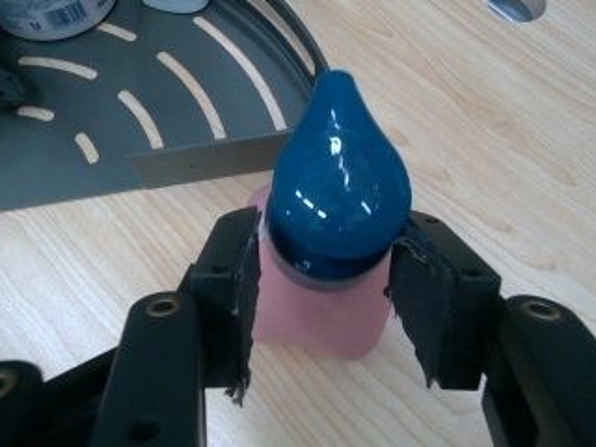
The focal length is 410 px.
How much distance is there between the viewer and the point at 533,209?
0.260 metres

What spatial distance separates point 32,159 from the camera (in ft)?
0.803

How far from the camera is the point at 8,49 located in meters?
0.271

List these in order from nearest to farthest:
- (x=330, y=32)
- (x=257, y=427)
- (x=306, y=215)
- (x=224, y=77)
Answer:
(x=306, y=215) → (x=257, y=427) → (x=224, y=77) → (x=330, y=32)

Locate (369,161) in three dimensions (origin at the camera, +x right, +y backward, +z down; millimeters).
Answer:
(15, -84, -13)

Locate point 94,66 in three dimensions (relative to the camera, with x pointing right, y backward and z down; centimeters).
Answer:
(-14.0, -27.1, -10.8)

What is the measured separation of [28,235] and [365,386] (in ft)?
0.691

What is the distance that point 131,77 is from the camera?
0.270 metres

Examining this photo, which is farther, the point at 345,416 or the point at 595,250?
the point at 595,250

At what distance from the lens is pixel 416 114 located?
0.278 meters

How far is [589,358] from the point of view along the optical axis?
60 mm

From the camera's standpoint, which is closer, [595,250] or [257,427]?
[257,427]

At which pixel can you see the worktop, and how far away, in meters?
(542,168), 0.271 meters

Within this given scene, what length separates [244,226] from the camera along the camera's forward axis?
96 millimetres

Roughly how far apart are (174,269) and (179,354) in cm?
18.0

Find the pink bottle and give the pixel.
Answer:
(321,311)

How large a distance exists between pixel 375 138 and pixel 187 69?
0.229 meters

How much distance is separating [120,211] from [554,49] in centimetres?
33.0

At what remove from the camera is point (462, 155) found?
0.885 ft
